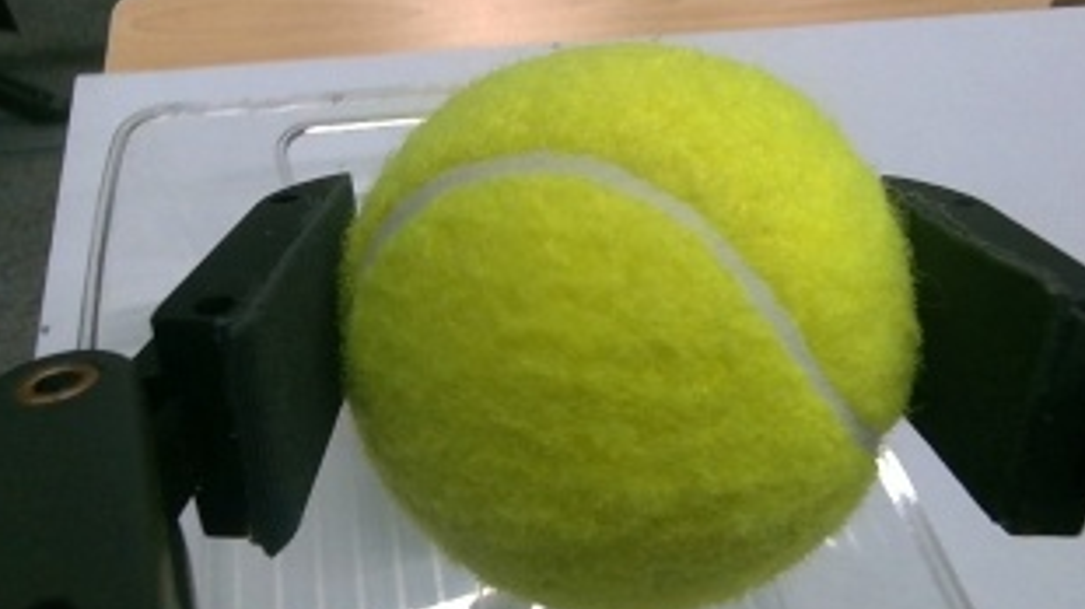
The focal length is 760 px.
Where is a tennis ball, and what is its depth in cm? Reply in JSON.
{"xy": [631, 330], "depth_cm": 7.6}
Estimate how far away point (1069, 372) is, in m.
0.08
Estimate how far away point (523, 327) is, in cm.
7.8
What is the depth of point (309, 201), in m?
0.10
